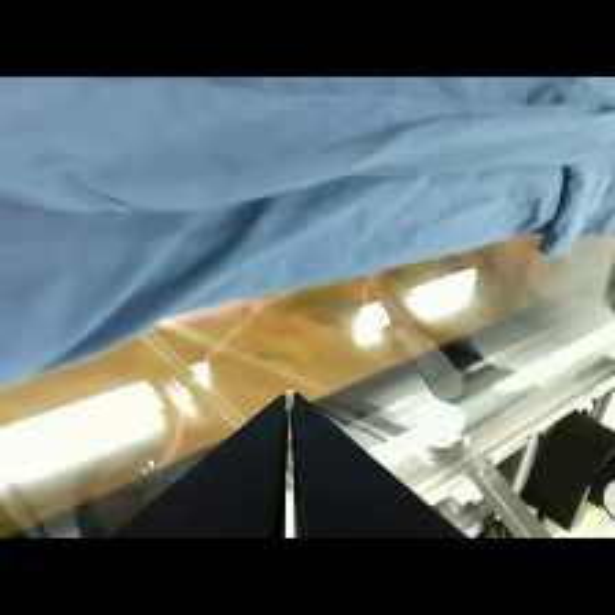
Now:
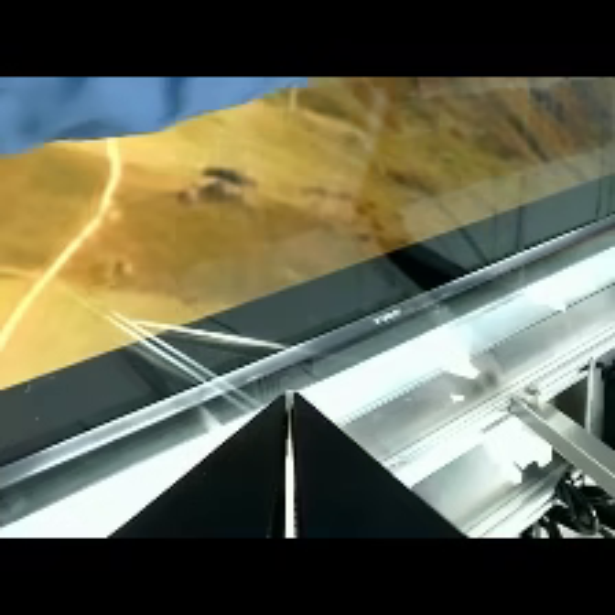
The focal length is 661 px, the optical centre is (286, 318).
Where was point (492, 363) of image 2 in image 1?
[465, 436]
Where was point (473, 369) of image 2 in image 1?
[449, 443]
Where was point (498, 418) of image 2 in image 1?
[458, 480]
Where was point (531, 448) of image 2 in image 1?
[471, 494]
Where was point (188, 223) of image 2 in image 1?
[280, 353]
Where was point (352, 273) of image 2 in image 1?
[383, 376]
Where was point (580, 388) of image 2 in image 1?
[520, 453]
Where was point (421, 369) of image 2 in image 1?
[414, 447]
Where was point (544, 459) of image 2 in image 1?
[478, 501]
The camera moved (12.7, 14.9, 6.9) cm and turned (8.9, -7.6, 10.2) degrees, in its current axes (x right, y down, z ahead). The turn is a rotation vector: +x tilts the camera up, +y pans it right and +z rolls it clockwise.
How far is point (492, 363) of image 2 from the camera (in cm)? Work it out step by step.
Same point in image 1: (465, 436)
Lens distortion: small
With the camera's turn undone = (465, 436) rotated by (-8.9, 7.6, -10.2) degrees = (602, 509)
Shift in y = 509 - 363 = 146 px
Pixels from centre = 509 - 318 = 191 px
Depth = (focal length * move down - pixels from centre * move ahead) / shift = (661 * 14.9 - 191 * 6.9) / 146 = (9848.9 - 1317.9) / 146 = 8531 / 146 = 58.4 cm
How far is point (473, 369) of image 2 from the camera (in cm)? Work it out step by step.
Same point in image 1: (449, 443)
Lens distortion: small
With the camera's turn undone = (449, 443) rotated by (-8.9, 7.6, -10.2) degrees = (586, 519)
Shift in y = 519 - 369 = 150 px
Pixels from centre = 519 - 318 = 201 px
Depth = (focal length * move down - pixels from centre * move ahead) / shift = (661 * 14.9 - 201 * 6.9) / 150 = (9848.9 - 1386.9) / 150 = 8462 / 150 = 56.4 cm
